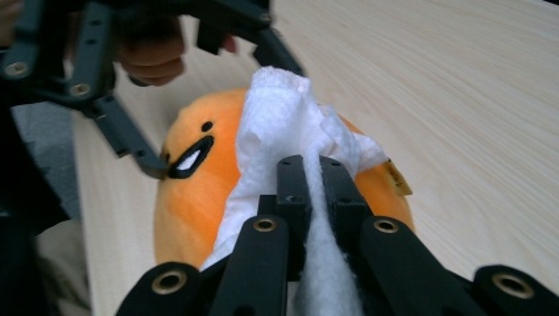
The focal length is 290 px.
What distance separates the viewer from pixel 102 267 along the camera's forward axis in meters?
0.19

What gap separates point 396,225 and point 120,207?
21.9 cm

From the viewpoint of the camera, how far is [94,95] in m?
0.12

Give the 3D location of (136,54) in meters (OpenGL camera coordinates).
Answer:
(-0.087, 0.063, -0.173)

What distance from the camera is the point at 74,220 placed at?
0.33m

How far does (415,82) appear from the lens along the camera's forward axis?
29.8 cm

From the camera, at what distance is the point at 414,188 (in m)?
0.22

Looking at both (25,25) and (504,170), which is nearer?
(25,25)

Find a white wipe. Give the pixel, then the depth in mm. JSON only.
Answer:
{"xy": [284, 119], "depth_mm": 116}

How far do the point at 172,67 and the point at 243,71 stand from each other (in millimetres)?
144

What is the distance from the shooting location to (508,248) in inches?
7.22

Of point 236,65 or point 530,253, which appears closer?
point 530,253

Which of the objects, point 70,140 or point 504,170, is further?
point 70,140

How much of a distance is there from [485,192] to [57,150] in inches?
58.46

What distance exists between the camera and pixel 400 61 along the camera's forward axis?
32.3 centimetres

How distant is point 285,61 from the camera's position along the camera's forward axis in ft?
0.53

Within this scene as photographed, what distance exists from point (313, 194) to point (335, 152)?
3.8 cm

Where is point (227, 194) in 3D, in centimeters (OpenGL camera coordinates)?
(-1.9, -1.3, -10.3)
